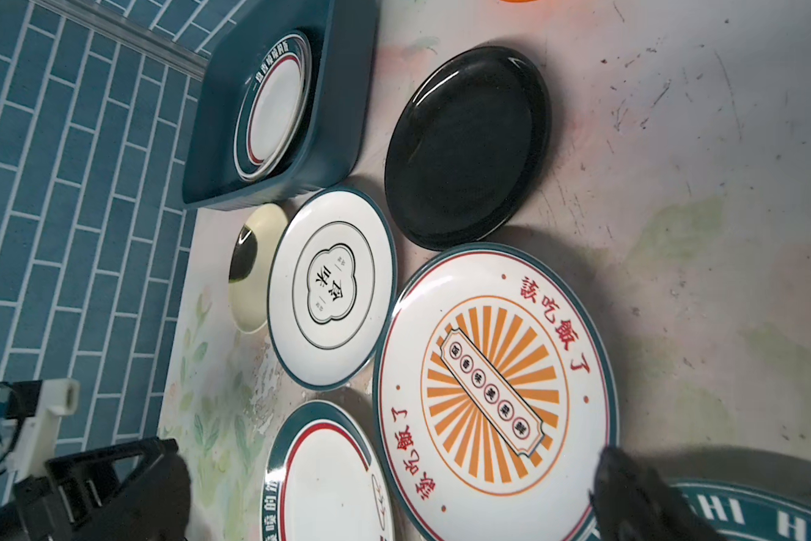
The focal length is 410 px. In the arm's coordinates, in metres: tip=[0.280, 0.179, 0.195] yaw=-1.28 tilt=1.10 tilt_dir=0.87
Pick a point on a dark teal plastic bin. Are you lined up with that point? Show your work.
Dark teal plastic bin: pixel (319, 156)
Spot straight below the gripper: (640, 435)
Offset right in the image ≈ -0.206 m
Offset up in the image ≈ 0.219 m
Image right, in the arm's axes = (cos(yaw), sin(yaw)) = (cos(-1.28), sin(-1.28)) = (0.287, -0.958)
Image up, in the arm's axes = (-sin(yaw), cos(yaw)) = (0.958, 0.287)
Move = offset right * image right + offset up * image up = -0.206 * (0.287, -0.958) + 0.219 * (0.958, 0.287) = (0.151, 0.260) m
Target = tip + move = (0.280, 0.179) + (0.151, 0.260) = (0.431, 0.439) m
Length of the move = sqrt(0.151^2 + 0.260^2) = 0.301 m
Lined up (within 0.02 m)? 0.301 >= 0.02, so no
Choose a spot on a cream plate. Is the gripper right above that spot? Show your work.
Cream plate: pixel (494, 388)
Spot straight below the gripper: (640, 435)
Offset right in the image ≈ -0.076 m
Offset up in the image ≈ 0.024 m
Image right, in the arm's axes = (cos(yaw), sin(yaw)) = (cos(-1.28), sin(-1.28)) = (0.287, -0.958)
Image up, in the arm's axes = (-sin(yaw), cos(yaw)) = (0.958, 0.287)
Move = offset right * image right + offset up * image up = -0.076 * (0.287, -0.958) + 0.024 * (0.958, 0.287) = (0.001, 0.080) m
Target = tip + move = (0.280, 0.179) + (0.001, 0.080) = (0.281, 0.259) m
Length of the move = sqrt(0.001^2 + 0.080^2) = 0.080 m
Lined up (within 0.02 m)? 0.080 >= 0.02, so no
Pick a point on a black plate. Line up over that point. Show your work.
Black plate: pixel (470, 138)
Spot straight below the gripper: (640, 435)
Offset right in the image ≈ -0.074 m
Offset up in the image ≈ 0.198 m
Image right, in the arm's axes = (cos(yaw), sin(yaw)) = (cos(-1.28), sin(-1.28)) = (0.287, -0.958)
Image up, in the arm's axes = (-sin(yaw), cos(yaw)) = (0.958, 0.287)
Move = offset right * image right + offset up * image up = -0.074 * (0.287, -0.958) + 0.198 * (0.958, 0.287) = (0.168, 0.128) m
Target = tip + move = (0.280, 0.179) + (0.168, 0.128) = (0.448, 0.307) m
Length of the move = sqrt(0.168^2 + 0.128^2) = 0.211 m
Lined up before the move (within 0.02 m)? 0.211 >= 0.02, so no
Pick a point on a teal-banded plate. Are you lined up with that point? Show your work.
Teal-banded plate: pixel (327, 528)
Spot straight below the gripper: (640, 435)
Offset right in the image ≈ -0.265 m
Offset up in the image ≈ -0.078 m
Image right, in the arm's axes = (cos(yaw), sin(yaw)) = (cos(-1.28), sin(-1.28)) = (0.287, -0.958)
Image up, in the arm's axes = (-sin(yaw), cos(yaw)) = (0.958, 0.287)
Move = offset right * image right + offset up * image up = -0.265 * (0.287, -0.958) + (-0.078) * (0.958, 0.287) = (-0.151, 0.231) m
Target = tip + move = (0.280, 0.179) + (-0.151, 0.231) = (0.129, 0.410) m
Length of the move = sqrt((-0.151)^2 + 0.231^2) = 0.276 m
Lined up (within 0.02 m)? 0.276 >= 0.02, so no
